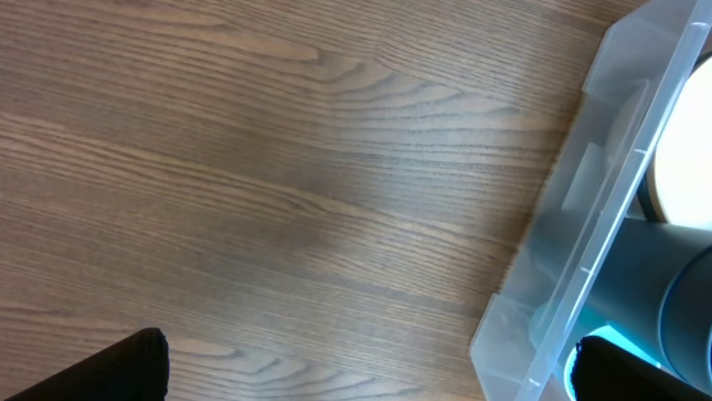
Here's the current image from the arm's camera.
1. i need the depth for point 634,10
Point 634,10 sits about 35.1 centimeters away.
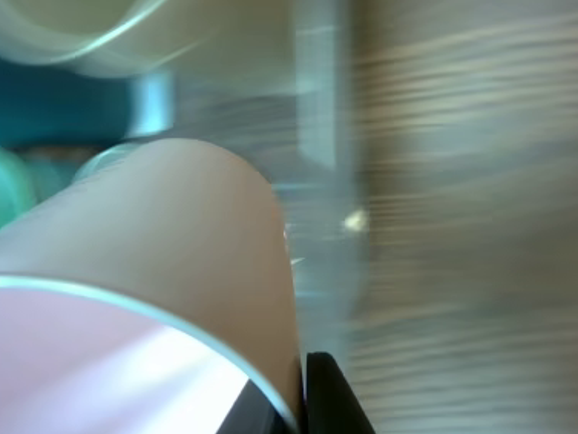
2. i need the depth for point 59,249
Point 59,249 sits about 7.3 centimeters away.
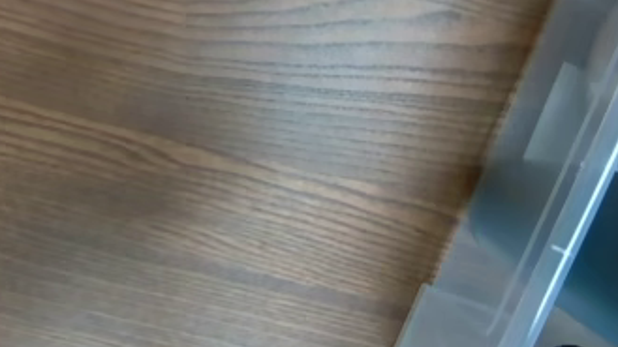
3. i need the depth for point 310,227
Point 310,227 sits about 39.6 centimeters away.
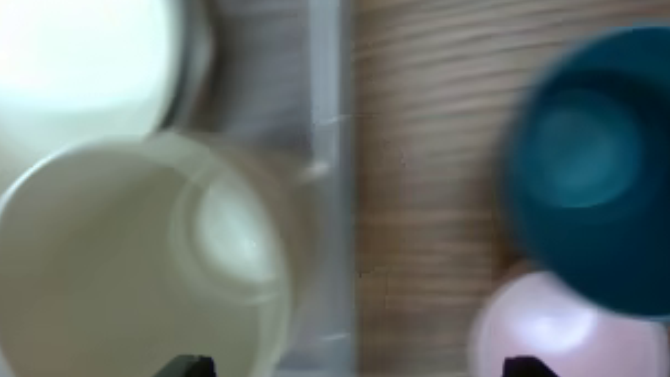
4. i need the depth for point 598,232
Point 598,232 sits about 32.8 centimeters away.
